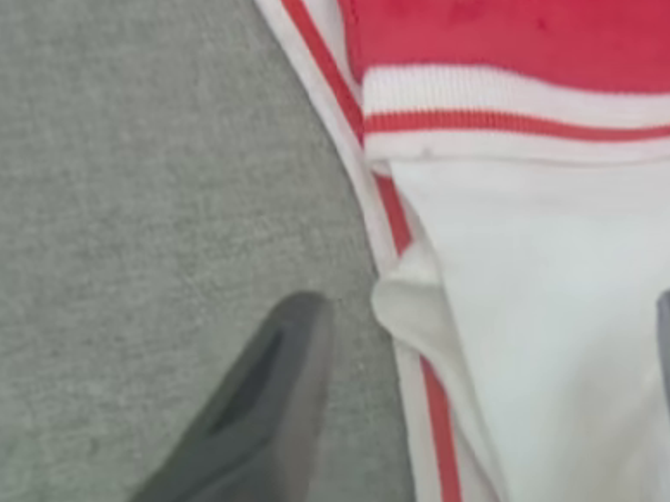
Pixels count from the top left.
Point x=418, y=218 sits 159 mm from the camera.
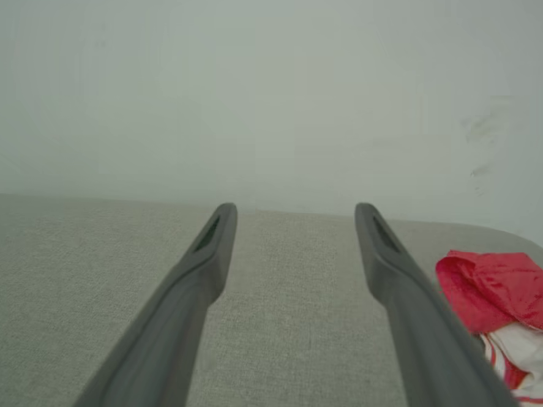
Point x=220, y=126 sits 613 mm from the camera.
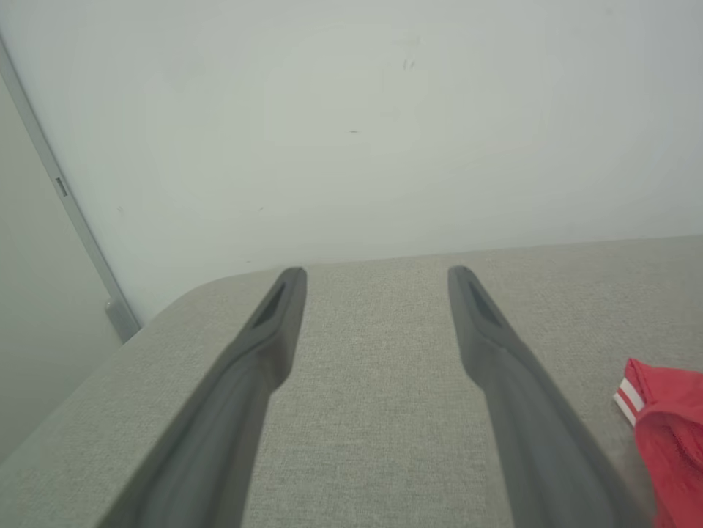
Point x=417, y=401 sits 268 mm from the camera.
